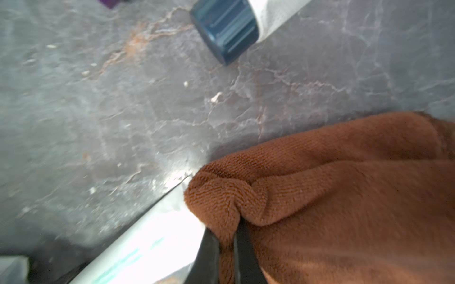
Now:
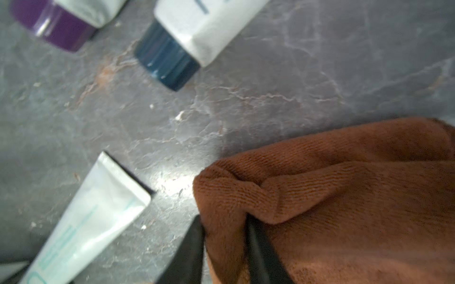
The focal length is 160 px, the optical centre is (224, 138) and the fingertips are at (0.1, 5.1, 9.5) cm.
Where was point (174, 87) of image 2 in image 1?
[228, 59]
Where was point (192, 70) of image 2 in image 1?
[251, 41]
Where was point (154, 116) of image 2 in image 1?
[187, 95]
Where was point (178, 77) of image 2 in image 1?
[237, 46]
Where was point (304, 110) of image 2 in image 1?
[352, 102]
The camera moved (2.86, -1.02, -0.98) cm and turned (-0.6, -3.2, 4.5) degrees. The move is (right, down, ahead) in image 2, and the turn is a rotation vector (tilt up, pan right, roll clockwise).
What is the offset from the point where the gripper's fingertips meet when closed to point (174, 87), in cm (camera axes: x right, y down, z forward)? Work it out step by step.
Match in image 1: (228, 59)
Lens distortion: small
Corrected for the turn = (228, 59) rotated by (0.6, 3.2, -4.5) degrees = (231, 56)
Shift in x = 231 - 174 = 57 px
Pixels from centre = 231 - 224 = 7 px
Depth = (focal length * move right - pixels from centre * move ahead) / shift = (160 * 2.86 - 7 * (-0.98)) / 57 = (457.6 - (-6.86)) / 57 = 464.46 / 57 = 8.1 cm
Right of the camera = (x - centre x) * depth / focal length = (174 - 224) * 8.1 / 160 = -2.5 cm
Down from the camera = (y - centre y) * depth / focal length = (87 - 138) * 8.1 / 160 = -2.6 cm
Offset = (right, down, depth) - fingertips = (-2.5, -2.6, 8.1) - (0.1, 5.1, 9.5) = (-2.6, -7.7, -1.4) cm
Would the fingertips close on that exact spot? no
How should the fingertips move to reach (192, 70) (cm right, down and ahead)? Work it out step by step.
Match in image 1: (251, 41)
Lens distortion: small
Corrected for the turn = (251, 41) rotated by (0.6, 3.2, -4.5) degrees = (253, 36)
Shift in x = 253 - 192 = 61 px
Pixels from centre = 253 - 224 = 29 px
Depth = (focal length * move right - pixels from centre * move ahead) / shift = (160 * 2.86 - 29 * (-0.98)) / 61 = (457.6 - (-28.42)) / 61 = 486.02 / 61 = 8.0 cm
Right of the camera ≈ -1.6 cm
Down from the camera ≈ -3.2 cm
Offset = (right, down, depth) - fingertips = (-1.6, -3.2, 8.0) - (0.1, 5.1, 9.5) = (-1.7, -8.3, -1.5) cm
Would the fingertips close on that exact spot? no
